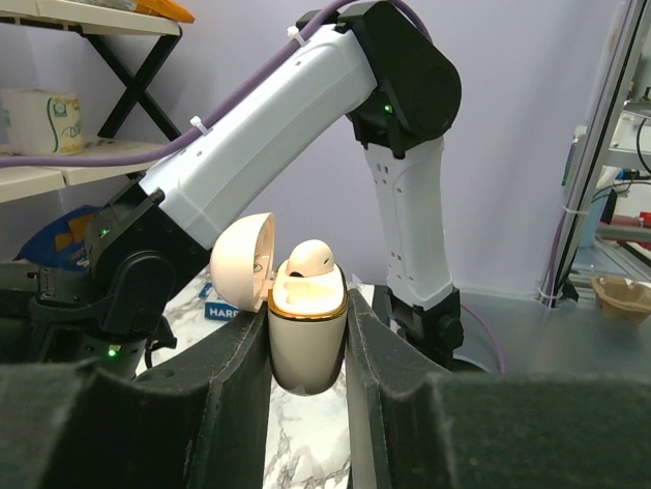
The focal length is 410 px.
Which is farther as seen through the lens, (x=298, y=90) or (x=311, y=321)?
(x=298, y=90)

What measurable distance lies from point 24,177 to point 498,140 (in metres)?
0.718

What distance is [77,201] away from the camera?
2.834ft

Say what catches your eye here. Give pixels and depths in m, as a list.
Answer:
- cream charging case [305,333]: 0.101 m

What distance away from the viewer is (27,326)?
24.1 centimetres

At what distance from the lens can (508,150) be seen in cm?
71.4

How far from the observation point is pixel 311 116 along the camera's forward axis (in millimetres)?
293

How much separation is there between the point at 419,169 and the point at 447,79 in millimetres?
80

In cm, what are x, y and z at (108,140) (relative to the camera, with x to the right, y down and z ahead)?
(-42.5, -20.3, 78.9)

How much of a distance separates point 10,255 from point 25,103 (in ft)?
1.055

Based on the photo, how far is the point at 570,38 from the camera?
639 millimetres

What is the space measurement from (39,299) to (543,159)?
2.457 feet

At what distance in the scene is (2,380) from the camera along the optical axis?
3.4cm

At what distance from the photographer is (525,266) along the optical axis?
0.784 metres

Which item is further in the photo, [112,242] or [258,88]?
[258,88]

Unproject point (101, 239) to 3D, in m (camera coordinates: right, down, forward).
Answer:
(-0.140, -0.003, 0.253)

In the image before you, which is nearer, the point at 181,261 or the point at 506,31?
the point at 181,261

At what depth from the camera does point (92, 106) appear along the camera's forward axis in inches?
31.52
